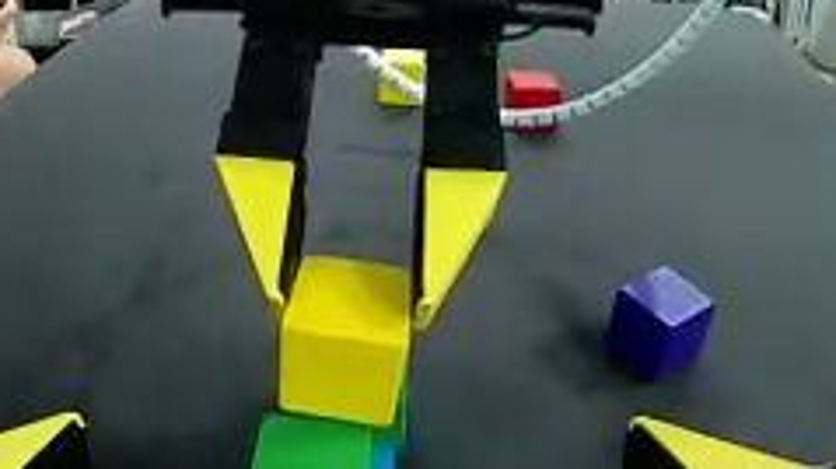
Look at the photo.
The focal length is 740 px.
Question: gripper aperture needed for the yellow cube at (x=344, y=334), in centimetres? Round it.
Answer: Somewhere near 3 cm.

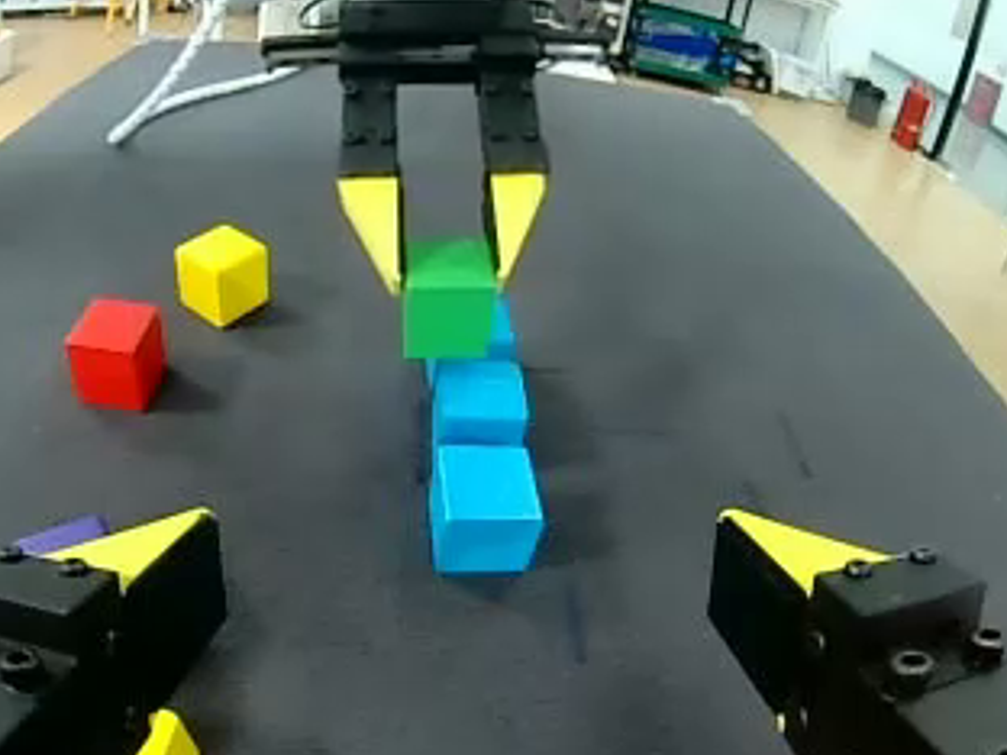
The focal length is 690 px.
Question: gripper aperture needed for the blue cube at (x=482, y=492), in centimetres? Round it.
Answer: Somewhere near 3 cm.

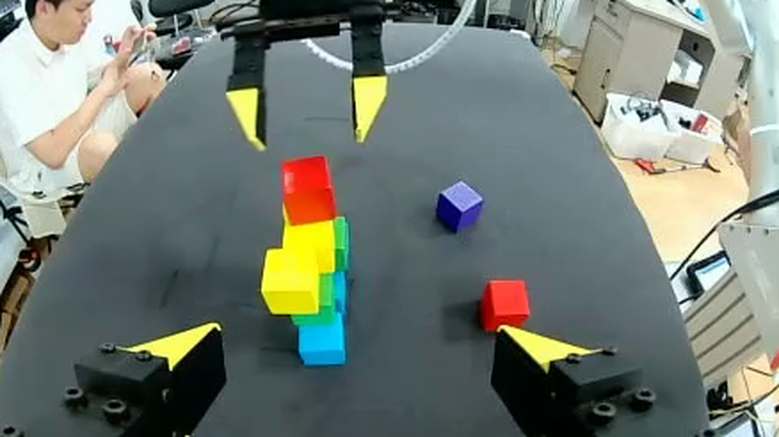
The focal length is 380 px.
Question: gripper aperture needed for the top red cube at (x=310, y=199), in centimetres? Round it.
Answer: Somewhere near 3 cm.

